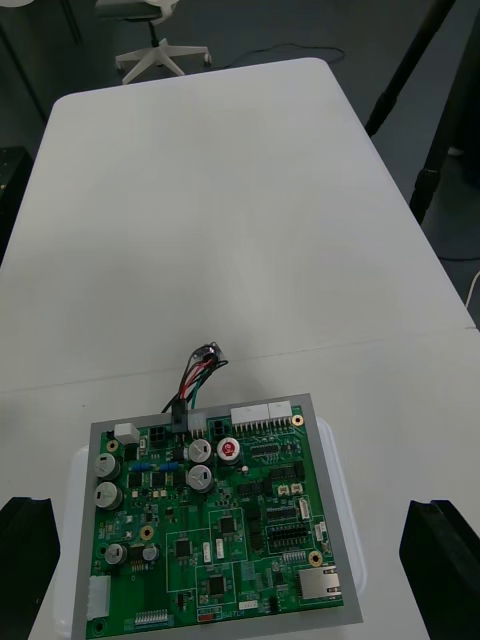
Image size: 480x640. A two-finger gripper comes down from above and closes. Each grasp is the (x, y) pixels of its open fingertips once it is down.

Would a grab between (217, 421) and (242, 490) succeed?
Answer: Yes

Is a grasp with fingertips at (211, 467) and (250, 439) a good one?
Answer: No

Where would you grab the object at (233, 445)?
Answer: [[223, 428], [236, 481]]

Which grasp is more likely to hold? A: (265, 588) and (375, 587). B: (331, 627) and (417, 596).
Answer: A

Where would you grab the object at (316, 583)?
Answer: [[312, 549], [326, 620]]

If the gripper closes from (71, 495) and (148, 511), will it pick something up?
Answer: Yes

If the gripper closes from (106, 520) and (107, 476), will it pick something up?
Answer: No

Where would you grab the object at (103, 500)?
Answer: [[92, 508], [129, 486]]

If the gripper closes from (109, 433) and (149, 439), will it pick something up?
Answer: Yes

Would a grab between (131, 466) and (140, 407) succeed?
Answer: Yes

